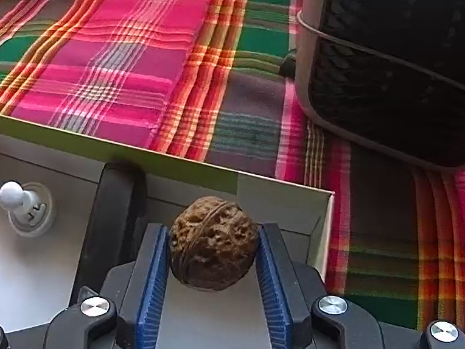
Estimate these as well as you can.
Once the photo is flipped left to right, which side of the frame holds the grey heater, right or left?

Left.

If this photo were turned upside down, would the brown walnut show up to the right or left of the grey heater?

Right.

